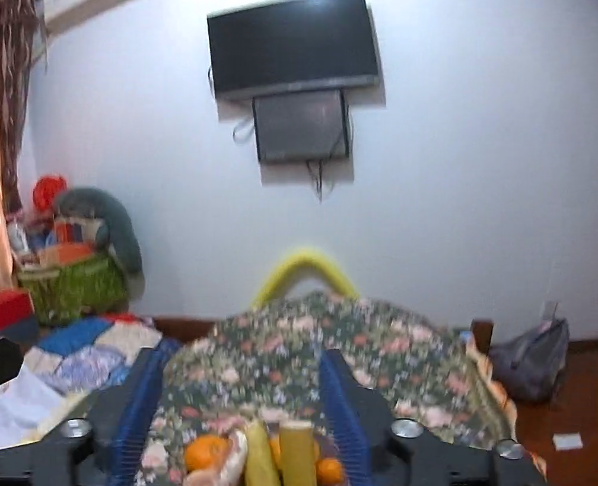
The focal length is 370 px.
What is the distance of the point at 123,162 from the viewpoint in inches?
68.61

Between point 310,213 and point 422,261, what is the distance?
0.546m

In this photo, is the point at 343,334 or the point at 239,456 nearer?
the point at 239,456

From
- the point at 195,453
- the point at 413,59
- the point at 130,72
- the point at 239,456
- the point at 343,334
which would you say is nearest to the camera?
the point at 239,456

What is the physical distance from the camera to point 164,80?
161.2 centimetres

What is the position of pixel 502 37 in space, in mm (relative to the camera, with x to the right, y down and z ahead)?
(963, -928, 1288)

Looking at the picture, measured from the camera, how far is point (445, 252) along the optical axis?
61.42 inches

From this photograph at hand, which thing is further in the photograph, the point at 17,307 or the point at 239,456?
the point at 17,307

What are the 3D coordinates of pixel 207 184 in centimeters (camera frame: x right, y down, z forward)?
(-42.8, -27.9, 168.8)

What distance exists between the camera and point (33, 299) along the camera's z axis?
1460mm

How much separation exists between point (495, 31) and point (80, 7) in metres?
2.135

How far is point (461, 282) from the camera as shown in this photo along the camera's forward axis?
157.3cm

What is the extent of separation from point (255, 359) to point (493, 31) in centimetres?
166.0

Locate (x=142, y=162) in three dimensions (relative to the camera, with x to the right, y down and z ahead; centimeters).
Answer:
(-78.6, -42.2, 172.3)

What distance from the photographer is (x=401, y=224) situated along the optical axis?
5.154 ft

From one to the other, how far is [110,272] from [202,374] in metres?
1.298

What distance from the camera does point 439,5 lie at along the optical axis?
51.66 inches

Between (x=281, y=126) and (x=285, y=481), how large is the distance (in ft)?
4.532

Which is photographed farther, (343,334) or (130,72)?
(130,72)

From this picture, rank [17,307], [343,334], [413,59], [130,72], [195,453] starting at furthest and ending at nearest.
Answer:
[130,72]
[413,59]
[17,307]
[343,334]
[195,453]

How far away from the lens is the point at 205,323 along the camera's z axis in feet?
3.696

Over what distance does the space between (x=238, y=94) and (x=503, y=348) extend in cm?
156.5

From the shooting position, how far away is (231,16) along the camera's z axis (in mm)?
1411
